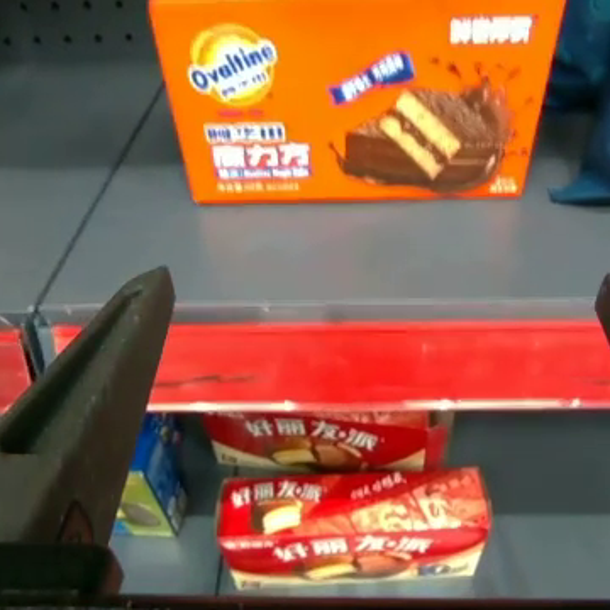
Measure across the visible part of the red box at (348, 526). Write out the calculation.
True size ≈ 24.2 cm
Endpoints: (217, 533), (490, 520)
Size in pixels = √((490 - 217)² + (533 - 520)²) = 273 px
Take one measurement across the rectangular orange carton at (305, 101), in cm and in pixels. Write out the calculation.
True size ≈ 17.6 cm
Endpoints: (171, 101), (541, 101)
Size in pixels = 541 - 171 = 370 px
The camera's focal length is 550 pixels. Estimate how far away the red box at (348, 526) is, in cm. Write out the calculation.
Distance = focal length × true size / size in pixels = 550 × 24.2 / 273 = 48.8 cm
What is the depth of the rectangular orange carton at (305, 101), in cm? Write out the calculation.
Distance = focal length × true size / size in pixels = 550 × 17.6 / 370 = 26.2 cm
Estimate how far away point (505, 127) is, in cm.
27.3
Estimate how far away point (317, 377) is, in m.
0.246
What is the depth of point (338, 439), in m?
0.583
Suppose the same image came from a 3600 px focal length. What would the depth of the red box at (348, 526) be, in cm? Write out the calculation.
Distance = focal length × true size / size in pixels = 3600 × 24.2 / 273 = 319.1 cm
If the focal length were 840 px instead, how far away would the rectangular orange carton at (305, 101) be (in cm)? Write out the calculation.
Distance = focal length × true size / size in pixels = 840 × 17.6 / 370 = 40.0 cm
